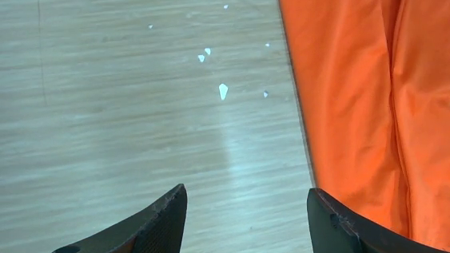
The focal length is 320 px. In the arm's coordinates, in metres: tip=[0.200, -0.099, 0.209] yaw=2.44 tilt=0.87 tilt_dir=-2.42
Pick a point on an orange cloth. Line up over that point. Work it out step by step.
Orange cloth: at (373, 25)
Going straight down, the gripper lands at: (219, 166)
Gap right in the image ≈ 0.178 m
Gap up in the image ≈ 0.162 m
Image right, in the arm's axes = (cos(yaw), sin(yaw)) = (cos(2.44), sin(2.44)) = (-0.764, 0.645)
Image up, in the arm's axes = (-sin(yaw), cos(yaw)) = (-0.645, -0.764)
Move = gap right × image right + gap up × image up = 0.178 × (-0.764, 0.645) + 0.162 × (-0.645, -0.764) = (-0.240, -0.009) m
Target = tip + move = (0.200, -0.099) + (-0.240, -0.009) = (-0.040, -0.108) m
Length of the move = √((-0.240)² + (-0.009)²) = 0.240 m
Lined up before the move (within 0.02 m)? 0.240 ≥ 0.02, so no
